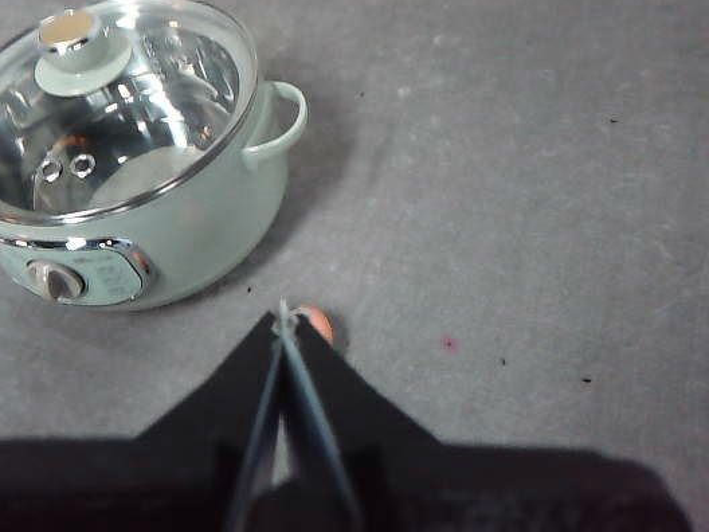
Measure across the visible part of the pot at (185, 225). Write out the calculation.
Physical size ≈ 21.7 cm
Opposite edges: (43, 20), (219, 279)
Size in pixels = sqrt((219 - 43)^2 + (279 - 20)^2) = 313 px
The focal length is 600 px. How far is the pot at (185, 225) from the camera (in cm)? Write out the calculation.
Distance from the camera = focal length * physical size / size in pixels = 600 * 21.7 / 313 = 41.6 cm
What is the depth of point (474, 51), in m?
0.606
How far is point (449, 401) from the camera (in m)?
0.405
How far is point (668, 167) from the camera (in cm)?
48.7
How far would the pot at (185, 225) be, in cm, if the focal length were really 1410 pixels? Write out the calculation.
Distance from the camera = focal length * physical size / size in pixels = 1410 * 21.7 / 313 = 97.8 cm
